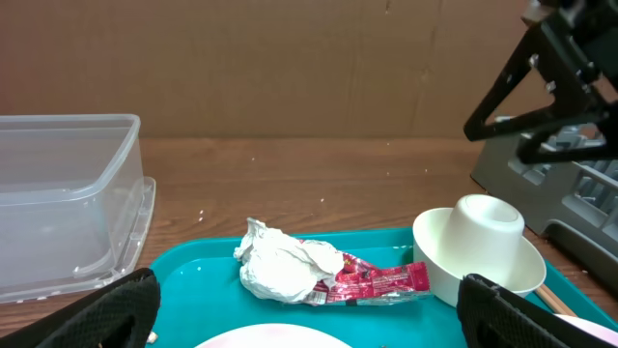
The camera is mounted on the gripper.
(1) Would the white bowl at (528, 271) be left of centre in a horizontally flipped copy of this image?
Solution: yes
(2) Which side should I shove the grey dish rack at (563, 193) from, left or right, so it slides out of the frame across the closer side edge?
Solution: left
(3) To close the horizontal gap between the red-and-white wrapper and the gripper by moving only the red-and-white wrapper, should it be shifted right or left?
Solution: left
